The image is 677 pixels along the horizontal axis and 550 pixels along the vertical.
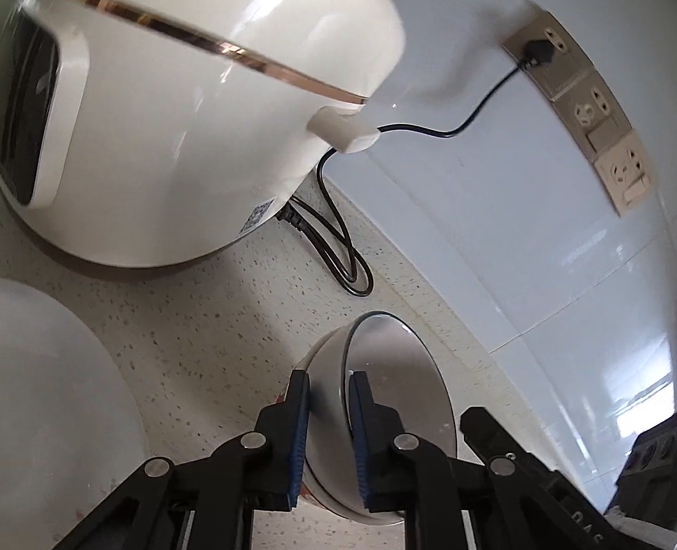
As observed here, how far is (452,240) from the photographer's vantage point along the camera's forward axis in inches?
15.22

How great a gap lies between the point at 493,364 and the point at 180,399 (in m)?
0.442

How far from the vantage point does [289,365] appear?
0.264 meters

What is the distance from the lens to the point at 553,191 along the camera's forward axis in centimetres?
32.2

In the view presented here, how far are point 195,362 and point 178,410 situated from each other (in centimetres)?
4.0

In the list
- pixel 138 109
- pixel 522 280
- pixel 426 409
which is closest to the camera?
pixel 138 109

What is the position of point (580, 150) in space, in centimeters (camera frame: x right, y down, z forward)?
(30.1, -15.9, 28.7)

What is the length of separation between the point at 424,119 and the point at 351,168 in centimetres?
11.0

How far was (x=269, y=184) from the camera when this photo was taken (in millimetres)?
176

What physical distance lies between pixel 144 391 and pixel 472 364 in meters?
0.439

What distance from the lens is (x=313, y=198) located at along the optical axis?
1.276ft

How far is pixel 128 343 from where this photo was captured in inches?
6.91

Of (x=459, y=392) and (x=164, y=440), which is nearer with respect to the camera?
(x=164, y=440)

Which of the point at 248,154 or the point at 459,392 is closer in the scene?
the point at 248,154

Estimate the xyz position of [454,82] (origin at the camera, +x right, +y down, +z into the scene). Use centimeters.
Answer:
(13.5, -22.4, 30.3)

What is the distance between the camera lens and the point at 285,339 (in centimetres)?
27.6

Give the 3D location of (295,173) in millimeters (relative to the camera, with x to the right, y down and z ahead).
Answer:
(-27, -64, 192)

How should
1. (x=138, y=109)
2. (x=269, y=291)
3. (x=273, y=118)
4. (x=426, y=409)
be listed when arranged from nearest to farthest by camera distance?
(x=138, y=109)
(x=273, y=118)
(x=426, y=409)
(x=269, y=291)

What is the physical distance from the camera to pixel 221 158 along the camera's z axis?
12.9 centimetres

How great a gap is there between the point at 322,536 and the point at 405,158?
392 millimetres

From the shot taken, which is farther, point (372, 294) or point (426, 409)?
point (372, 294)

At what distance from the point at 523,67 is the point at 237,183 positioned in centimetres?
34.6

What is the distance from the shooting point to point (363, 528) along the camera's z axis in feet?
0.678
